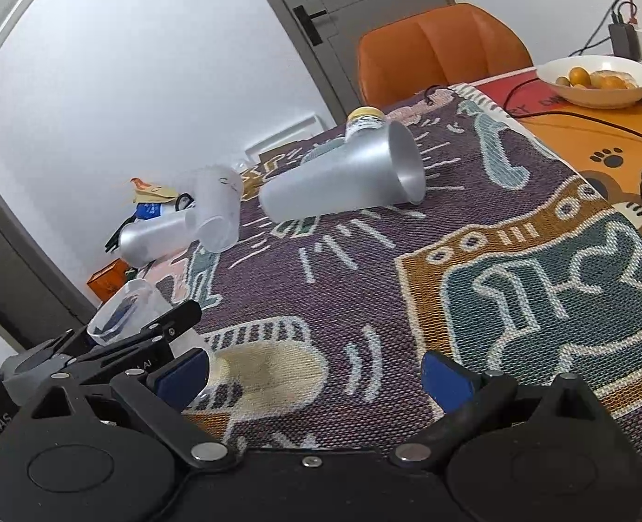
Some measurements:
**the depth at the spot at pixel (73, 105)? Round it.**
Maybe 1.62 meters.

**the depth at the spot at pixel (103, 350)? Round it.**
Maybe 0.17 meters.

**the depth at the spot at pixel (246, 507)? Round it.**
Maybe 0.04 meters.

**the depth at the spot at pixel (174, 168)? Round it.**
Maybe 1.95 meters.

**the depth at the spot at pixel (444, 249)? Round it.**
Maybe 0.27 meters.

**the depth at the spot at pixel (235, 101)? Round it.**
Maybe 1.72 meters.

